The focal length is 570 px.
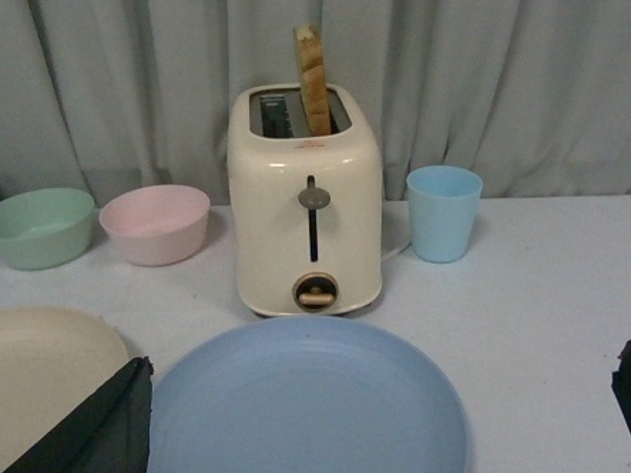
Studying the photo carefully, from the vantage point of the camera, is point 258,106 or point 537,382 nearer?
point 537,382

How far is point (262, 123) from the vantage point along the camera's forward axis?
51.7 centimetres

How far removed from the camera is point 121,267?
2.021ft

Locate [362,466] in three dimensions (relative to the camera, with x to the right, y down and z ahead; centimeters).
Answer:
(3.2, 15.6, 38.3)

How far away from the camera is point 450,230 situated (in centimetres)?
58.2

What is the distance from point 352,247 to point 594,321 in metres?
0.240

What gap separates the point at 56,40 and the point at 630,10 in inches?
23.93

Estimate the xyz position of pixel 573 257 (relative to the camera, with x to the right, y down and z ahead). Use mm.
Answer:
(279, 22, 612)

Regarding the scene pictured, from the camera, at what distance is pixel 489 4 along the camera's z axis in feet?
1.891

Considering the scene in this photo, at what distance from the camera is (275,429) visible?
1.353 feet

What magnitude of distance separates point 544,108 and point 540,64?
54mm

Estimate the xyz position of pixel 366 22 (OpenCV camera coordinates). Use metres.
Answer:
(0.053, -0.220, 0.580)

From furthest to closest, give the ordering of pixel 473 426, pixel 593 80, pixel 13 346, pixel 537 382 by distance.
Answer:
pixel 593 80 > pixel 13 346 > pixel 537 382 > pixel 473 426

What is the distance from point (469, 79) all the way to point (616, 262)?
252 mm

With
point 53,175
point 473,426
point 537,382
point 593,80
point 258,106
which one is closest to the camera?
point 473,426

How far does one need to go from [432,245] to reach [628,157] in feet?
0.978

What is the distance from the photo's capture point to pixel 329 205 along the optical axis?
0.460m

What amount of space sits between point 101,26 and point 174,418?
0.405 metres

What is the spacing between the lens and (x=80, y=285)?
1.934ft

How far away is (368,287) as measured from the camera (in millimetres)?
511

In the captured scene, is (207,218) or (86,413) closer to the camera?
(86,413)

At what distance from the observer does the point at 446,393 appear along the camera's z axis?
417mm

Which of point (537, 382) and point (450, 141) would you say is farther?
point (450, 141)
